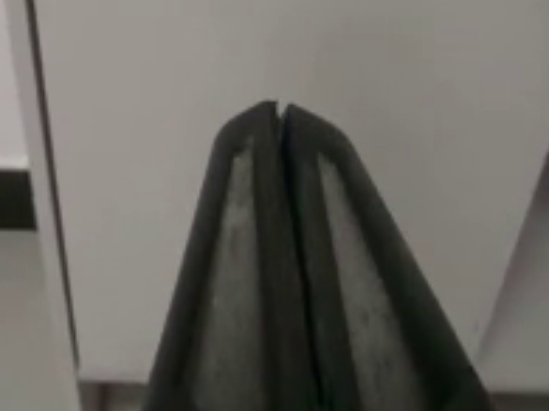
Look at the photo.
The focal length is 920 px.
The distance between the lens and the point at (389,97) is 38.5 centimeters.
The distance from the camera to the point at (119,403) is 62.8 centimeters.
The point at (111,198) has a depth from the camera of 41.6 centimeters.
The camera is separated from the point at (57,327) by 47.7 centimeters.
